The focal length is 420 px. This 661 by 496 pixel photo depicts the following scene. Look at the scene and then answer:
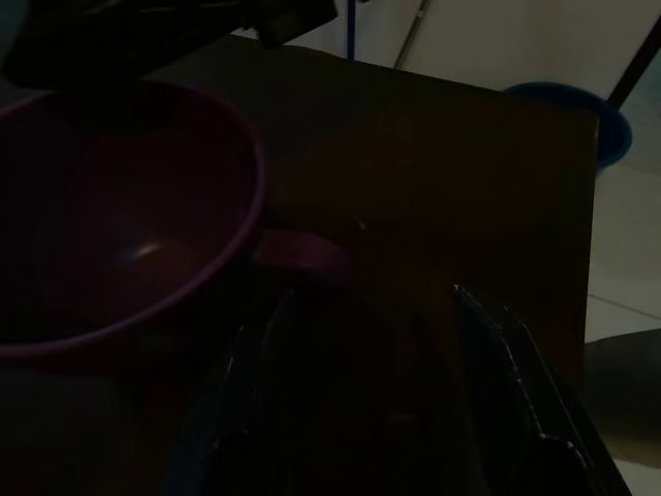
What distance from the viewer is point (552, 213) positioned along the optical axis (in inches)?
8.03

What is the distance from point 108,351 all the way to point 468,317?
85 millimetres

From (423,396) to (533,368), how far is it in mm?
75

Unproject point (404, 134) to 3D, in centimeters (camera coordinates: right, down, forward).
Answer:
(4.0, -6.4, 23.6)

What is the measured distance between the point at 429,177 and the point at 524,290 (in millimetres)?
75

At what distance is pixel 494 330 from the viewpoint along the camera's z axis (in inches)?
3.31

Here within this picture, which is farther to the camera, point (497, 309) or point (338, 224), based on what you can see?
point (338, 224)

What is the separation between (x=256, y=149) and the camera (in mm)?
131

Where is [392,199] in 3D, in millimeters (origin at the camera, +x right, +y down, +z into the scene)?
(29, -24, 207)

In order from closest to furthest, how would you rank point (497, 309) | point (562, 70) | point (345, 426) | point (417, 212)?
point (497, 309) < point (345, 426) < point (417, 212) < point (562, 70)

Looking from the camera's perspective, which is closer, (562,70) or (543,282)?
(543,282)

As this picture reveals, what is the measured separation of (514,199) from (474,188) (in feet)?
0.066

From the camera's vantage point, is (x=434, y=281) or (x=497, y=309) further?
(x=434, y=281)

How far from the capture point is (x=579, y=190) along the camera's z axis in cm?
21.2

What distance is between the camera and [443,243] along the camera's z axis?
0.627 ft

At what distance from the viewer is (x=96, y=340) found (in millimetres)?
95

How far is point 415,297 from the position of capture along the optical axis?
0.171 m

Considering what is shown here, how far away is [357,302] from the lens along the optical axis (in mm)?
173

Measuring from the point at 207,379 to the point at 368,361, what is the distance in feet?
0.304

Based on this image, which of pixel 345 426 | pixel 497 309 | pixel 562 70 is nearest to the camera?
pixel 497 309

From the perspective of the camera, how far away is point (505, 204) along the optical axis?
0.207 m

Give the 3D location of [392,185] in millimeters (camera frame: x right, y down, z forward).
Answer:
(30, -32, 213)
